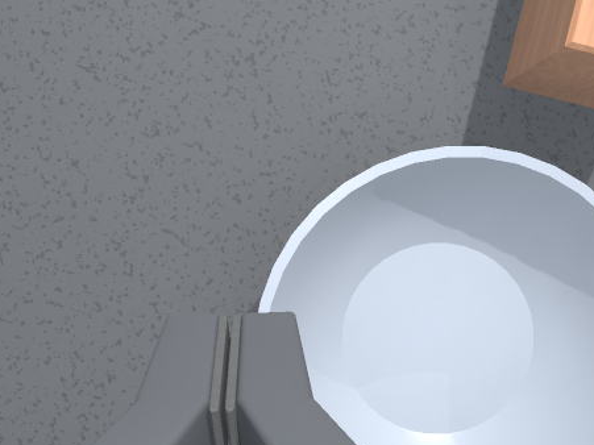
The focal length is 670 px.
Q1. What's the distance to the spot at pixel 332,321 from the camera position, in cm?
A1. 20.4 cm

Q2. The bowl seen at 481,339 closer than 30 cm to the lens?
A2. yes

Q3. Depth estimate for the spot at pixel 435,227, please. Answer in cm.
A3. 20.4 cm

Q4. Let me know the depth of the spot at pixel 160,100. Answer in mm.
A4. 209 mm

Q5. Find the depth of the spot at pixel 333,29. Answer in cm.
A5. 21.1 cm

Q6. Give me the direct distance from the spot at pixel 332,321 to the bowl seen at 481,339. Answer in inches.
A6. 1.8 in

